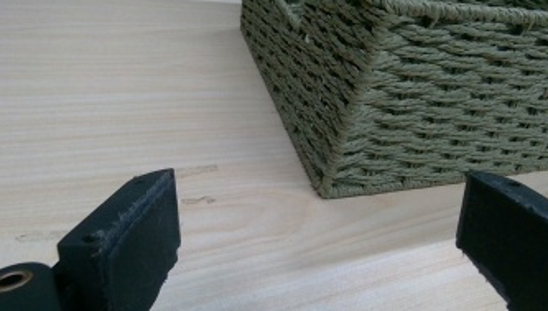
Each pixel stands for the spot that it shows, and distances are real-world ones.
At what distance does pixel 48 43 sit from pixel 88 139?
135 millimetres

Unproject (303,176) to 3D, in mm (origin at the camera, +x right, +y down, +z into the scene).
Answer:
(21, 15, 244)

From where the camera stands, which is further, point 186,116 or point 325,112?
point 186,116

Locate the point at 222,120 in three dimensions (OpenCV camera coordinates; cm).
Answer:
(-3.9, -2.6, 27.6)

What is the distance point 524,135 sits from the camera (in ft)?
0.81

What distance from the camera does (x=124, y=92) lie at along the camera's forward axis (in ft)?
0.93

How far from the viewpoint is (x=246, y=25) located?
0.36 metres

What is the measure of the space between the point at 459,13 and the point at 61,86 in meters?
0.28

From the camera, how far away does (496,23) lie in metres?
0.18

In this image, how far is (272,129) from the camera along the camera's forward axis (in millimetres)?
277

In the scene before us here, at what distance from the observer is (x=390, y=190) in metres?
0.24

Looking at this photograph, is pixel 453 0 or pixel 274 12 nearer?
pixel 274 12

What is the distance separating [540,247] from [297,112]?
0.19 m

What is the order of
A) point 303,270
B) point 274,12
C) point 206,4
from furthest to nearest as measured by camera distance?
point 206,4, point 274,12, point 303,270

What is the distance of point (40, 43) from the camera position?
12.48 inches

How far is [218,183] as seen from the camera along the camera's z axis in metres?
0.23

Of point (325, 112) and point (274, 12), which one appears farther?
point (274, 12)

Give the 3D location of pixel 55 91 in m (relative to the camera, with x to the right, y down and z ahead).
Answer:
(-0.163, -0.048, 0.274)

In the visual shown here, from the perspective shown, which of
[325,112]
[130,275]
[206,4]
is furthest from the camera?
[206,4]

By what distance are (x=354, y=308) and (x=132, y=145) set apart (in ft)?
0.57

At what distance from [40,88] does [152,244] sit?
0.25m

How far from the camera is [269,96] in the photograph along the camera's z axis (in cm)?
30.9

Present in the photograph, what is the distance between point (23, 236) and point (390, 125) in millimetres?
206
